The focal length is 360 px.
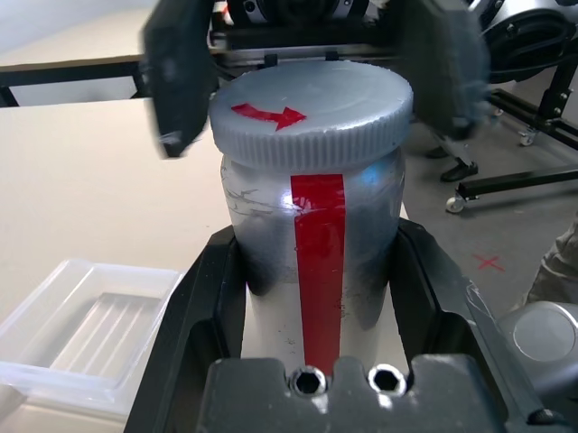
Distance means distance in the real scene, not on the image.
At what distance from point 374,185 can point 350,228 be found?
12 mm

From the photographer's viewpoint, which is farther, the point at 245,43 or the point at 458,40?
the point at 245,43

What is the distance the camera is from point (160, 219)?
14.78 inches

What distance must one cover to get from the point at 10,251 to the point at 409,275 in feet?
1.26

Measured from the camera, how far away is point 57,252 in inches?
13.19

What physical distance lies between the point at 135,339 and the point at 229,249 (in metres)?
0.20

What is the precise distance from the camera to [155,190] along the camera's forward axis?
1.384 ft

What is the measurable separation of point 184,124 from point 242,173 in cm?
2.2

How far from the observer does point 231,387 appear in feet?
0.20

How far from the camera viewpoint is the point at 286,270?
0.308ft

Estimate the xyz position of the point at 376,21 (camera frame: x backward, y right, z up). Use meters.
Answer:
(-0.134, 0.032, 0.074)

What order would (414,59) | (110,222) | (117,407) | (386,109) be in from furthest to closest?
1. (110,222)
2. (117,407)
3. (414,59)
4. (386,109)

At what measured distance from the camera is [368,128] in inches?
2.91

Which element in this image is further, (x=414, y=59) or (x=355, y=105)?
(x=414, y=59)

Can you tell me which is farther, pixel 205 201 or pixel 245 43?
pixel 205 201

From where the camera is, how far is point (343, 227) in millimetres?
85

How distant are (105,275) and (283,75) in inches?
10.77

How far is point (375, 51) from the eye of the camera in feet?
0.44

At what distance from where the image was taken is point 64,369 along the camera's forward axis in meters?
0.24

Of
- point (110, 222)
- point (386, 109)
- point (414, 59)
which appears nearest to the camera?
point (386, 109)

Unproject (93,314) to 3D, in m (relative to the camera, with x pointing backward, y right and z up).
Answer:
(-0.276, -0.154, -0.076)

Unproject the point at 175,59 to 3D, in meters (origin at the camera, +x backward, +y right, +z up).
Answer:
(-0.089, -0.029, 0.039)

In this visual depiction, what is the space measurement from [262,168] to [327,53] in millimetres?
80
